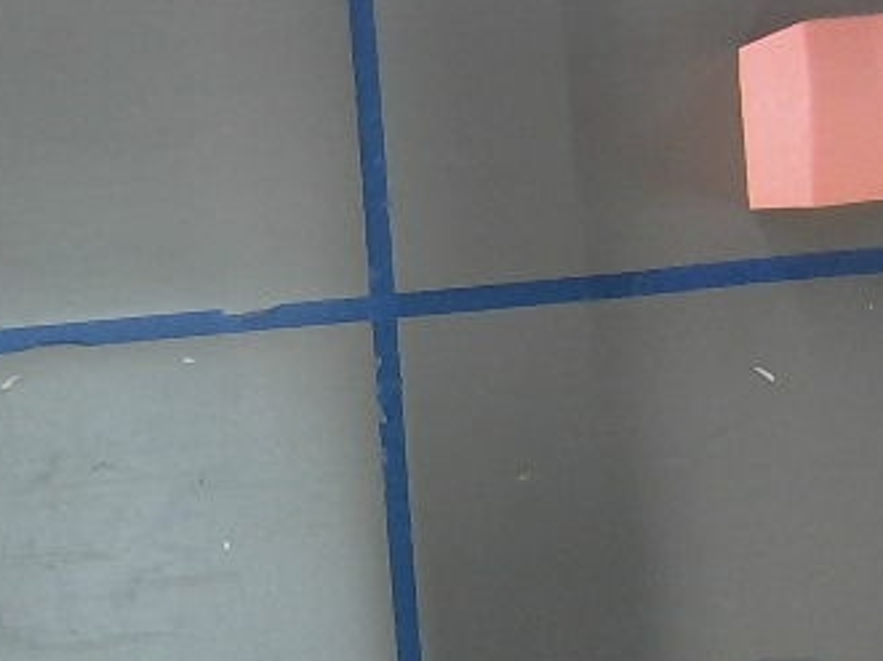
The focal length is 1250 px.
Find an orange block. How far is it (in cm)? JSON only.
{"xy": [854, 102], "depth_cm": 41.9}
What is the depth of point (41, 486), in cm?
50.9
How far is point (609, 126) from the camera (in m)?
0.482
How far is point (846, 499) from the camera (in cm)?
49.7
